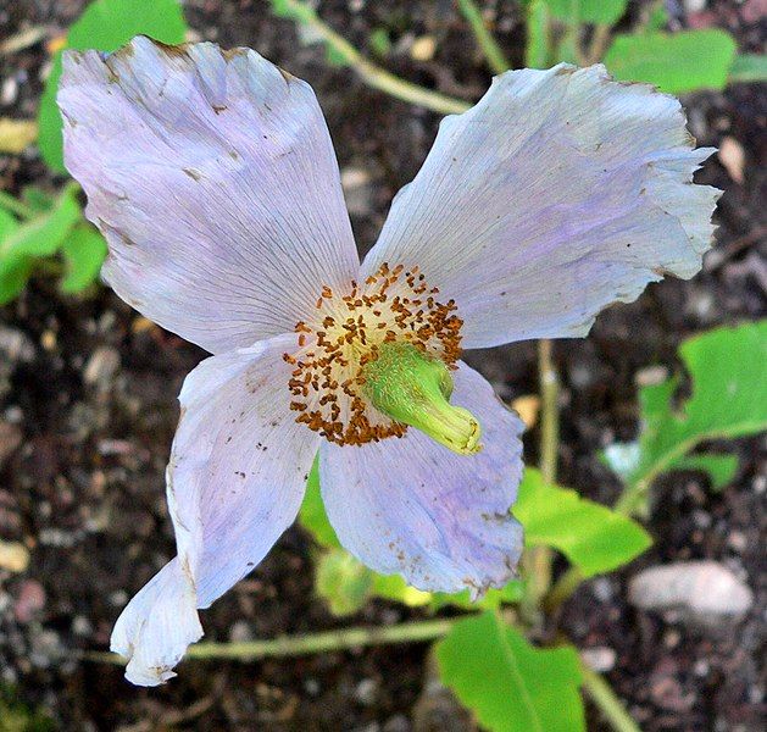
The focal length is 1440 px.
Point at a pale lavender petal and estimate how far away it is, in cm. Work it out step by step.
Position in the image: (552, 204)
Edge pixels: (362, 275), (711, 150)
Size in pixels = √((711 − 362)² + (275 − 150)²) = 371 px
True size ≈ 3.8 cm
Distance = focal length × true size ÷ size in pixels = 1440 × 3.8 ÷ 371 = 14.7 cm
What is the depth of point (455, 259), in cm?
15.7
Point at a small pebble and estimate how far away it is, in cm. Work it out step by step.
Position in the image: (692, 591)
Edge pixels: (629, 584), (752, 597)
Size in pixels = √((752 − 629)² + (597 − 584)²) = 124 px
True size ≈ 2.1 cm
Distance = focal length × true size ÷ size in pixels = 1440 × 2.1 ÷ 124 = 24.4 cm
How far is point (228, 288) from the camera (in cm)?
15.0
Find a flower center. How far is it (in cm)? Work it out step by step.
Position in the image: (363, 345)
Edge pixels: (303, 421), (424, 279)
Size in pixels = √((424 − 303)² + (421 − 279)²) = 187 px
True size ≈ 2.1 cm
Distance = focal length × true size ÷ size in pixels = 1440 × 2.1 ÷ 187 = 16.2 cm
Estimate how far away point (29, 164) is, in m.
0.259
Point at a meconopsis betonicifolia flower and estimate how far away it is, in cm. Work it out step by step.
Position in the image: (351, 325)
Edge pixels: (112, 637), (678, 115)
Size in pixels = √((678 − 112)² + (637 − 115)²) = 770 px
True size ≈ 8.0 cm
Distance = focal length × true size ÷ size in pixels = 1440 × 8.0 ÷ 770 = 15.0 cm
